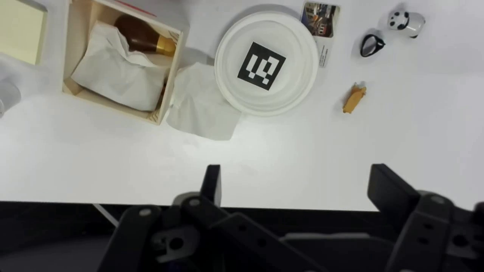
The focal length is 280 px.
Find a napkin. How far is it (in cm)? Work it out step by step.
Location: (204, 105)
Edges: (198, 135), (214, 73)
Span in pixels = √((214 - 198)² + (135 - 73)²) = 64 px
Real span ≈ 10.3 cm
Depth = focal length × real span / span in pixels = 280 × 10.3 / 64 = 45.1 cm
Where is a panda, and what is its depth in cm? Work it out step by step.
Location: (412, 25)
Edges: (388, 15), (421, 28)
Span in pixels = √((421 - 388)² + (28 - 15)²) = 35 px
Real span ≈ 5.2 cm
Depth = focal length × real span / span in pixels = 280 × 5.2 / 35 = 41.6 cm
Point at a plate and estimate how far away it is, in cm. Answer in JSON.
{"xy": [297, 75], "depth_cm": 42.6}
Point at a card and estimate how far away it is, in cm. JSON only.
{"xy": [321, 22], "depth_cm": 39.4}
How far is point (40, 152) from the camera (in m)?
0.47
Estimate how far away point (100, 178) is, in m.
0.50
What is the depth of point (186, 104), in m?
0.42
